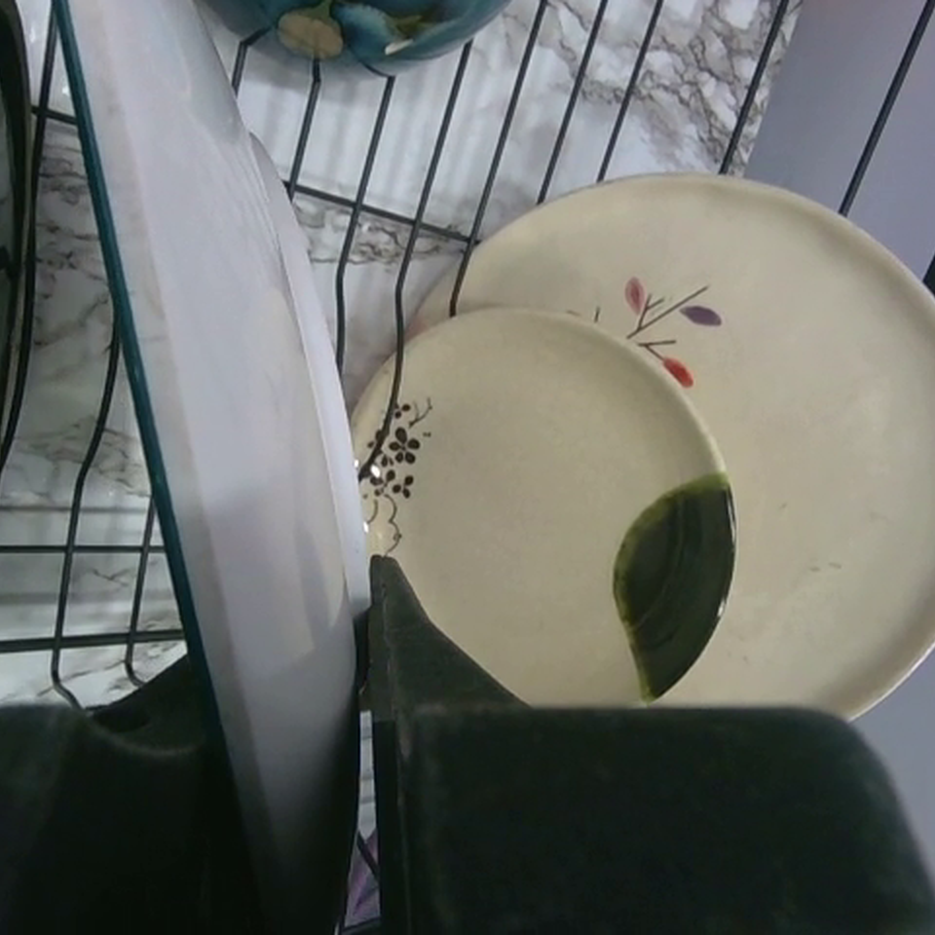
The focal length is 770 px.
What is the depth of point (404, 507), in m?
0.31
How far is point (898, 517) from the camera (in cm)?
23.5
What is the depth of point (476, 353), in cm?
27.6
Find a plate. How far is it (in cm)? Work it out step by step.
Position in the image: (826, 374)
Edge pixels: (630, 179), (899, 680)
Size in the image = √((899 − 630)² + (680 − 179)²) = 569 px
True size ≈ 18.3 cm
Distance from the camera = focal length × true size ÷ size in the image = 770 × 18.3 ÷ 569 = 24.8 cm
